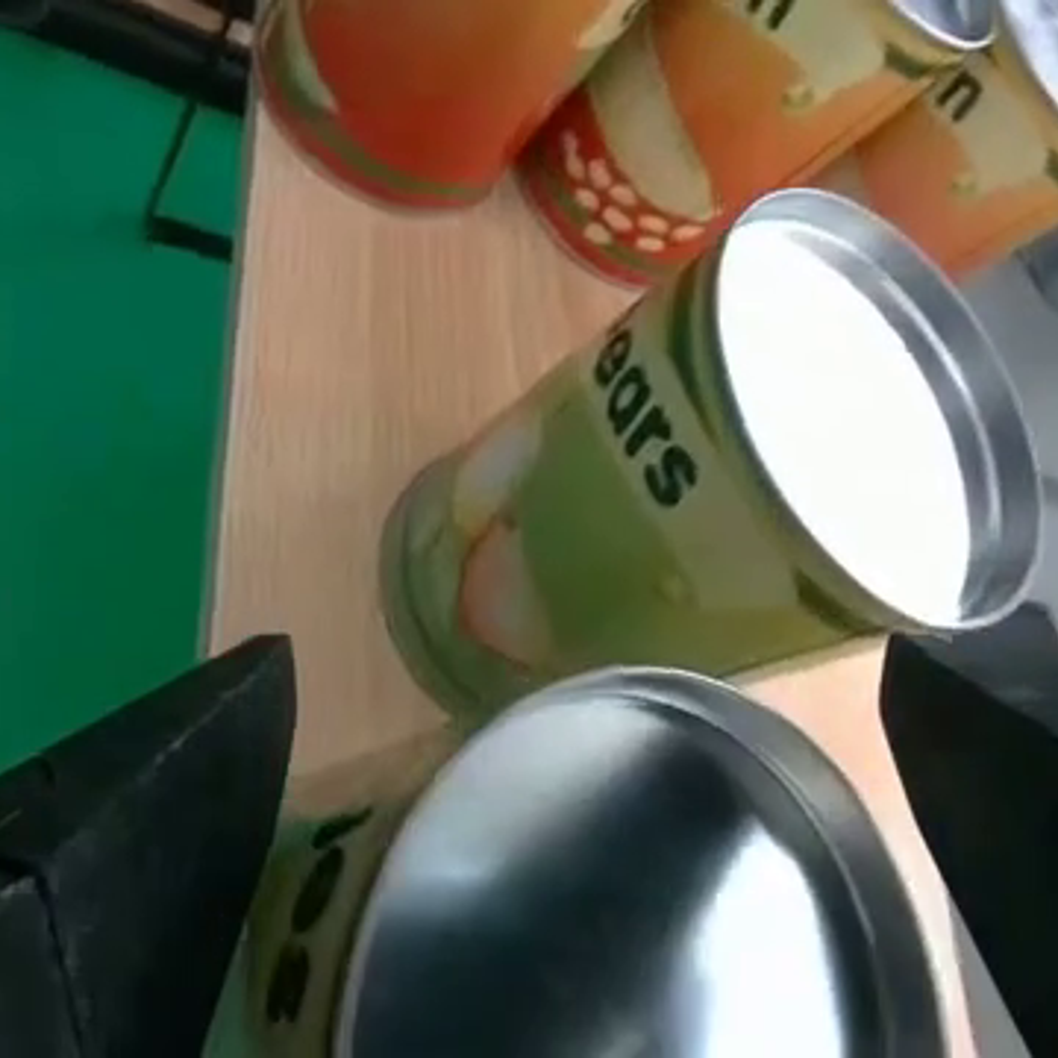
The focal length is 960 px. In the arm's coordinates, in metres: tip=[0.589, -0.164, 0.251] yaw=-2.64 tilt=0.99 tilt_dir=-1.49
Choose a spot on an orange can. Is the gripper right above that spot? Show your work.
Orange can: at (415, 86)
Spot straight below the gripper: (609, 694)
Gap right in the picture ≈ -0.015 m
Gap up in the picture ≈ 0.138 m
Picture right, in the arm's axes = (cos(yaw), sin(yaw)) = (cos(-2.64), sin(-2.64)) = (-0.877, -0.481)
Picture up, in the arm's axes = (-sin(yaw), cos(yaw)) = (0.481, -0.877)
Move = gap right · picture right + gap up · picture up = -0.015 · (-0.877, -0.481) + 0.138 · (0.481, -0.877) = (0.080, -0.114) m
Target = tip + move = (0.589, -0.164) + (0.080, -0.114) = (0.669, -0.278) m
Distance to move = √(0.080² + (-0.114)²) = 0.139 m
Lined up (within 0.02 m)? 0.139 ≥ 0.02, so no
